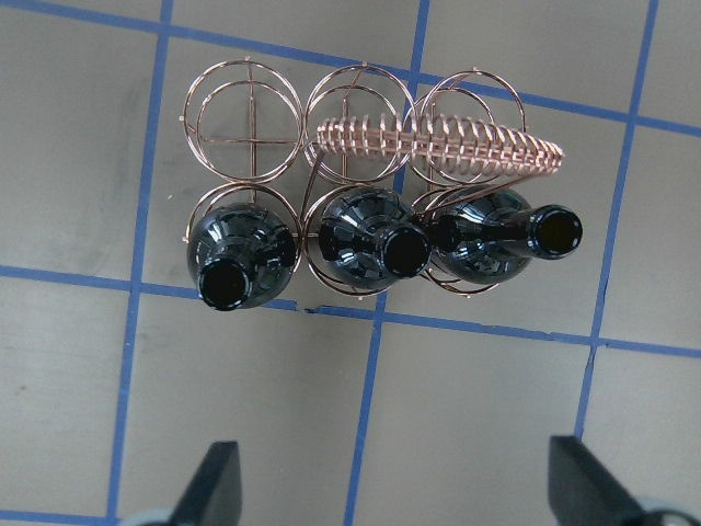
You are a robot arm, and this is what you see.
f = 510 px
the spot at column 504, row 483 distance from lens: 54.9 cm
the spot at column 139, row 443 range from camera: 49.8 cm
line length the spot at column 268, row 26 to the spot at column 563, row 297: 40.1 cm
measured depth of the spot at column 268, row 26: 47.2 cm
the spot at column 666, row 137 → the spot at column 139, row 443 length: 62.3 cm
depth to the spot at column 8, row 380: 47.8 cm
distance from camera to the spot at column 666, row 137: 53.0 cm
